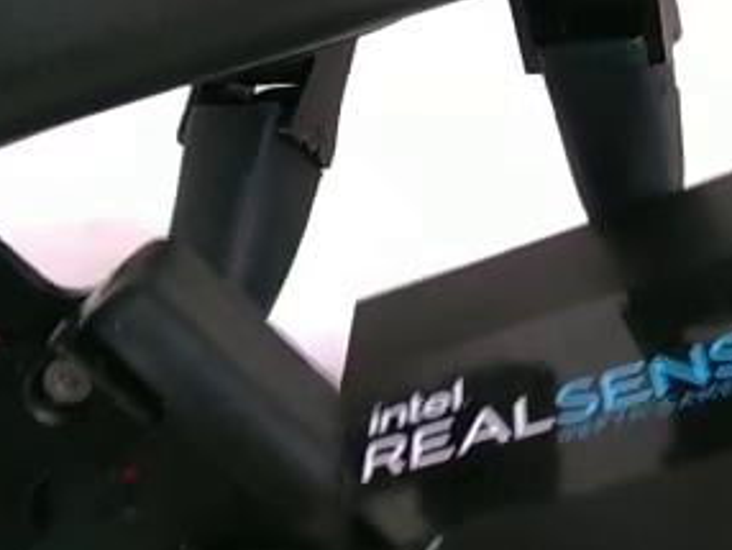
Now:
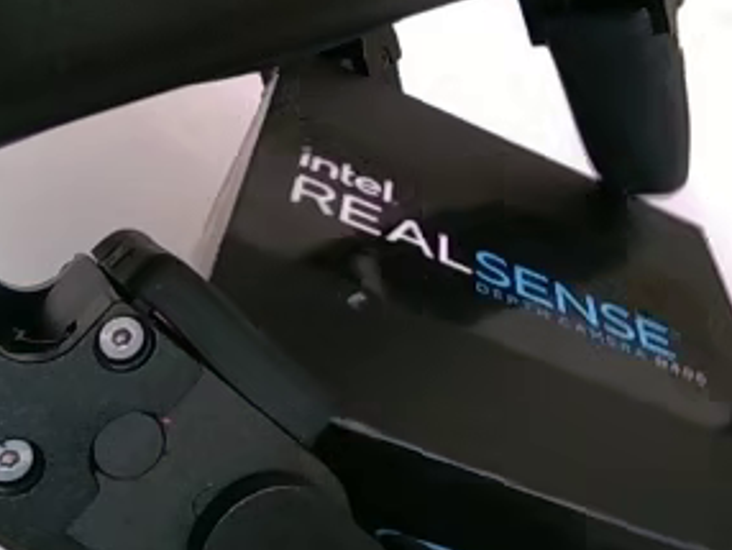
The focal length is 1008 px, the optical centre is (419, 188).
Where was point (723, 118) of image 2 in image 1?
out of view
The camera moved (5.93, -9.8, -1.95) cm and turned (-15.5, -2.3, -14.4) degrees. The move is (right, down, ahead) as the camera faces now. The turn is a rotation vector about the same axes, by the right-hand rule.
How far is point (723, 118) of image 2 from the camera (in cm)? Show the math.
Same point in image 1: out of view, so can't triangulate
Estimated depth ~ 40.9 cm
